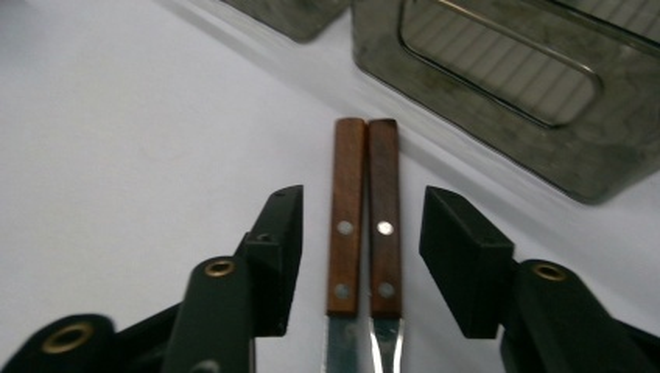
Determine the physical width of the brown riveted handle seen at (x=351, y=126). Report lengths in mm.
Measured across, the brown riveted handle seen at (x=351, y=126) comes to 13 millimetres.

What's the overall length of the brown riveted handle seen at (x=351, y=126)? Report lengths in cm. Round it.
The maximum extent of the brown riveted handle seen at (x=351, y=126) is roughly 9 centimetres.

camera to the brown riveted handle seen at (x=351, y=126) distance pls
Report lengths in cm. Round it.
The estimated depth of the brown riveted handle seen at (x=351, y=126) from the camera is 17 centimetres.

